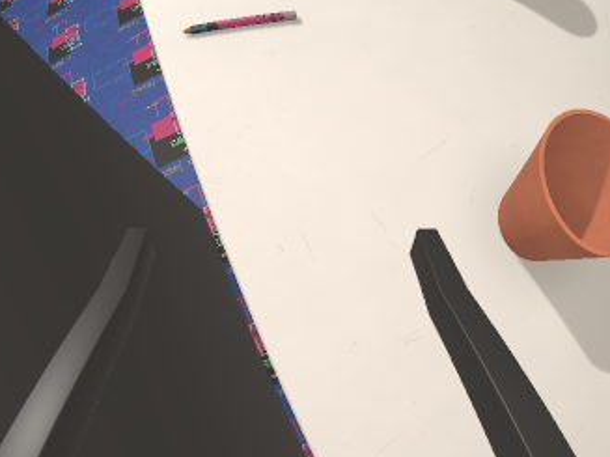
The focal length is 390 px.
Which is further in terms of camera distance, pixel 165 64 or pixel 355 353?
pixel 165 64

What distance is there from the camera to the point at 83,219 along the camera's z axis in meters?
0.399

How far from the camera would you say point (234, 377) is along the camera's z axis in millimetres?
708

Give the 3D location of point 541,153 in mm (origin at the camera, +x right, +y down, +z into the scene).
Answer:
(128, -37, 182)

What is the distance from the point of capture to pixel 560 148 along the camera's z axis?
221 mm

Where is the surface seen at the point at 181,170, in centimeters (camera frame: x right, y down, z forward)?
(-37.9, -17.5, 116.3)

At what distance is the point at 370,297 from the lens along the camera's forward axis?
0.263 m

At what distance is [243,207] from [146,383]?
0.815 feet

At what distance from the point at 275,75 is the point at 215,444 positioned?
1.530 feet

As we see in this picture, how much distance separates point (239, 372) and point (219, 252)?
0.417 m

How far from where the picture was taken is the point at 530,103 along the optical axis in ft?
0.943

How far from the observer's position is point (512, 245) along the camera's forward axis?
0.254m

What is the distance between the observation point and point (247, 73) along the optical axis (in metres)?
0.311

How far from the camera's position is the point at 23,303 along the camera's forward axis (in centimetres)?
24.6

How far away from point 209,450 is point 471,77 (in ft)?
1.693

